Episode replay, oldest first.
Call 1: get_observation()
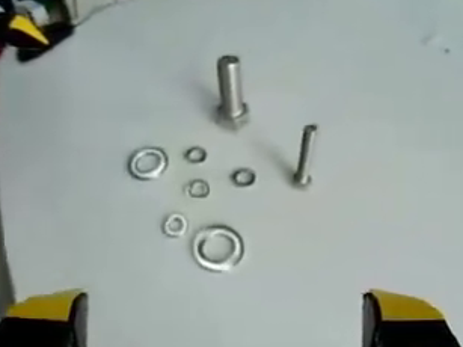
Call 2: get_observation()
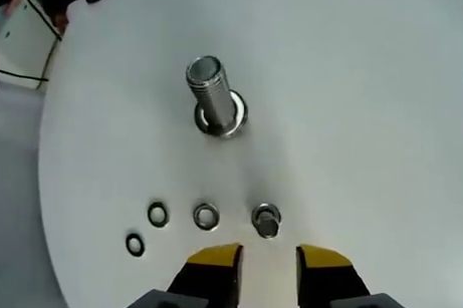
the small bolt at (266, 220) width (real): 1.9 cm
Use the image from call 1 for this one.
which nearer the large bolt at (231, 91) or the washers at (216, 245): the washers
